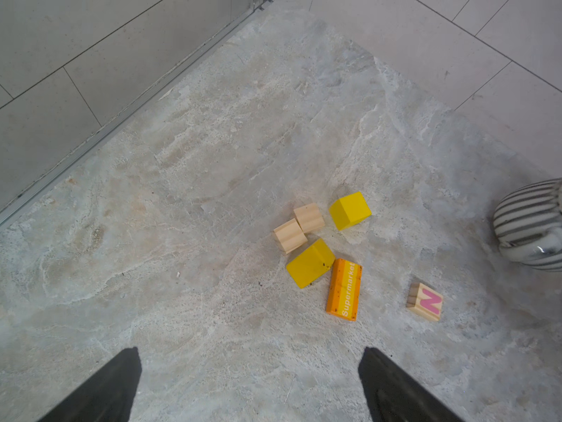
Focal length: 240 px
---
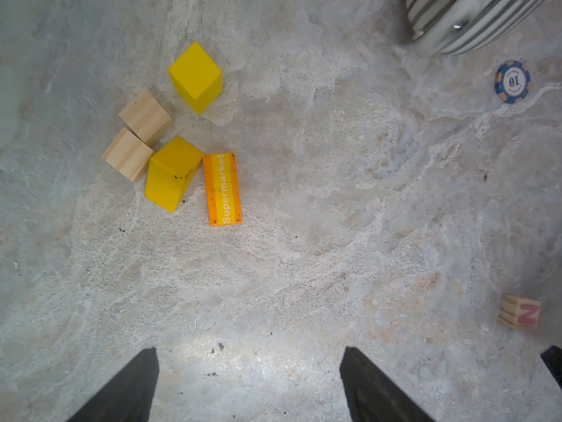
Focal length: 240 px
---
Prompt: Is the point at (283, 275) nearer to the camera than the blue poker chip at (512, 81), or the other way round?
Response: The point at (283, 275)

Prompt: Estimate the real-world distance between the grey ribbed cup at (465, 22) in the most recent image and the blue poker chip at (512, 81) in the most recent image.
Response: 5.8 in

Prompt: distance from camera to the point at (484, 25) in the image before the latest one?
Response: 15.4 in

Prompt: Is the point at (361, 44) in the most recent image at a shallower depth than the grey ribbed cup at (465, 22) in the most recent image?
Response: No

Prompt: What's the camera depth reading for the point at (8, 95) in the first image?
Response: 8.0 in

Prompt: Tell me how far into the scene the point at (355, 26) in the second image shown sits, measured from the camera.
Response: 9.8 in

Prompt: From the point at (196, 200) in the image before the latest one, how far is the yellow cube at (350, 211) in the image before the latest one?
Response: 7.1 in

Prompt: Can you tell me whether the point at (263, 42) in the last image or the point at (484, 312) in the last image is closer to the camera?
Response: The point at (263, 42) in the last image

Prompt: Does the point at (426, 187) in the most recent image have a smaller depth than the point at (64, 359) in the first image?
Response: No

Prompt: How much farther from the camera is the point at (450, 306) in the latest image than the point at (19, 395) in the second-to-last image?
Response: 4.2 in

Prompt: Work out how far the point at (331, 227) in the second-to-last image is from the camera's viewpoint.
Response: 12.1 in

